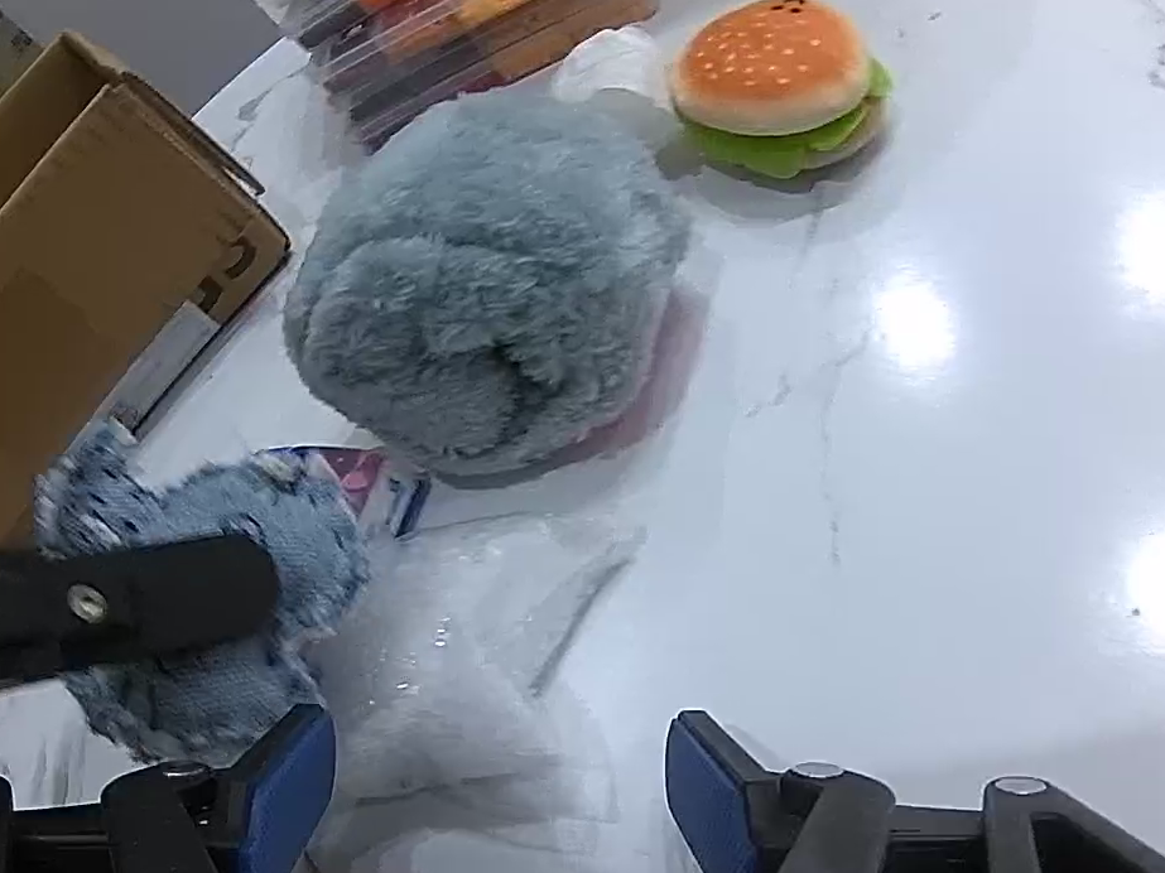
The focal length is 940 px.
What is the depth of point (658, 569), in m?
0.201
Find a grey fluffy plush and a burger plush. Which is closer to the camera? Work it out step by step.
Grey fluffy plush: at (481, 284), depth ≈ 17.8 cm
Burger plush: at (783, 91), depth ≈ 20.7 cm
Comparison: 17.8 < 20.7
Closer to the camera: grey fluffy plush
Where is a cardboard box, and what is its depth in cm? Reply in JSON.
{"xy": [88, 239], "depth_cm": 28.9}
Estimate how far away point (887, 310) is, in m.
0.199
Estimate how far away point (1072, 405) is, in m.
0.165
